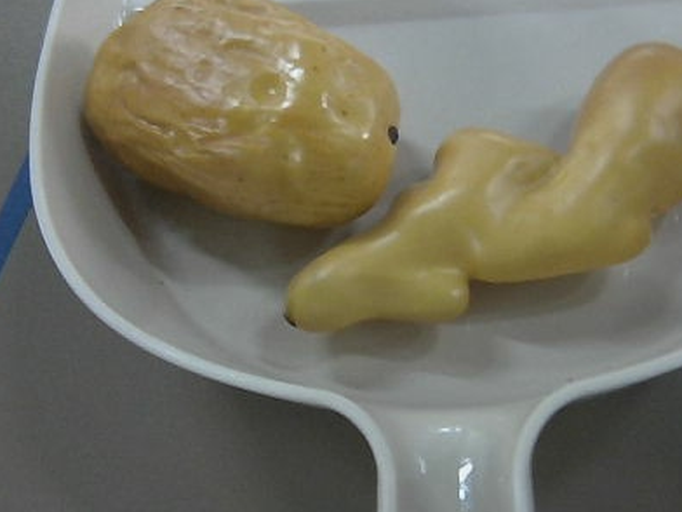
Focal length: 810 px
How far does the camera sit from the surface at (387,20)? 11.0 inches.
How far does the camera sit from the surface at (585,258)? 8.2 inches.
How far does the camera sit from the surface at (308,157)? 8.7 inches.
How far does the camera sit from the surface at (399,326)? 9.3 inches.
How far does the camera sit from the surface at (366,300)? 8.5 inches.
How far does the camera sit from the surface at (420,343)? 9.2 inches.
